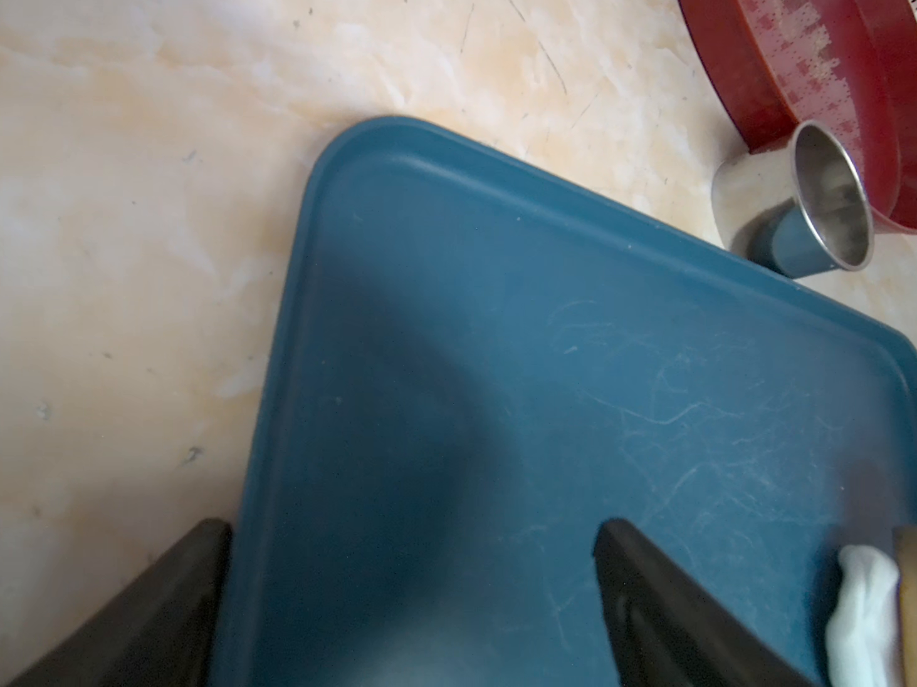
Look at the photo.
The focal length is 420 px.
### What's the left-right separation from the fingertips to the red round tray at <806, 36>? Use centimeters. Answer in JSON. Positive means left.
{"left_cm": -29.1}

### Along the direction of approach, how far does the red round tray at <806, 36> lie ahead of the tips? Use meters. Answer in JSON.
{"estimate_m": 0.297}

